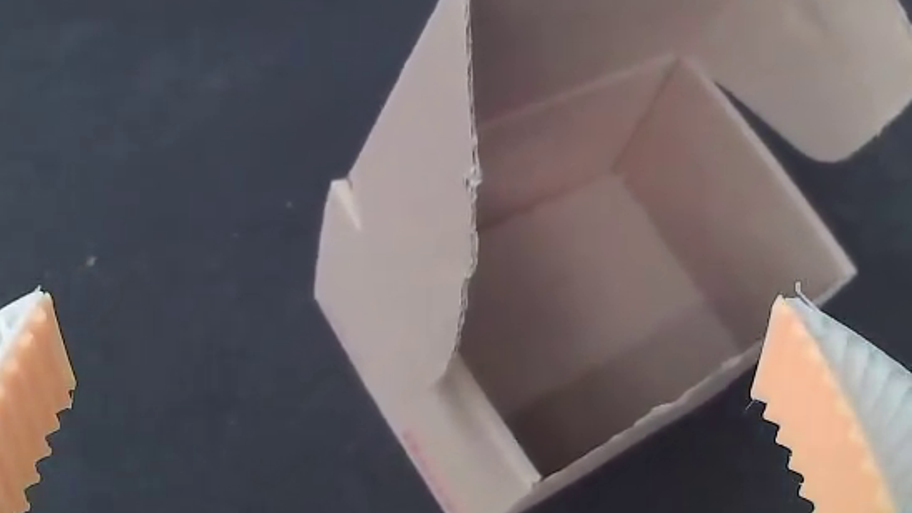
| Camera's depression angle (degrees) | 57° |
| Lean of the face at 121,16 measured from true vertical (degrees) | 90° |
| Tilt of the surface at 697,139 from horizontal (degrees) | 90° |
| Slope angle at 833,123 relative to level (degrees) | 87° |
